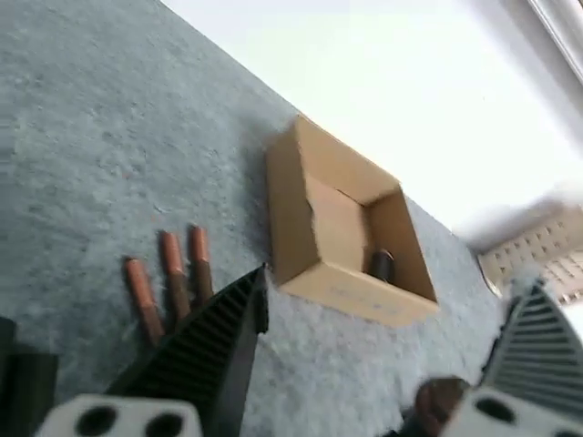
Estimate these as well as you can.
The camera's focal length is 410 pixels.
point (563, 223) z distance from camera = 24 inches
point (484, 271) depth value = 26 inches
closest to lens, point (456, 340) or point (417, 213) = Point (456, 340)
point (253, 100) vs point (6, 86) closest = Point (6, 86)
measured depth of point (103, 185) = 10 inches
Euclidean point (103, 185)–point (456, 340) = 16 inches
